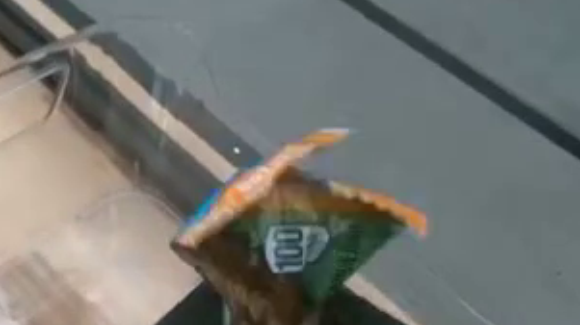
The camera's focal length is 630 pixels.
### Estimate the distance between the camera and point (153, 189).
A. 16.8 cm B. 8.3 cm C. 34.1 cm
C

### Depth estimate for point (527, 220), please.
A. 150.8 cm B. 257.4 cm
A

### Which is closer: point (266, 106), the held bar @ (297, 235)?
A. point (266, 106) B. the held bar @ (297, 235)
B

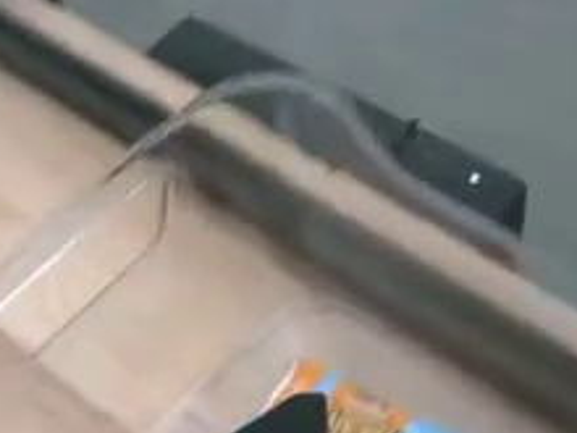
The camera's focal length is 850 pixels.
### Estimate the distance between the camera and point (449, 98).
A. 152.0 cm B. 81.8 cm
A

### Depth estimate for point (184, 106), please.
A. 79.3 cm B. 40.0 cm
B

### Which is closer: point (573, 145), point (533, 300)?
A. point (533, 300) B. point (573, 145)
A

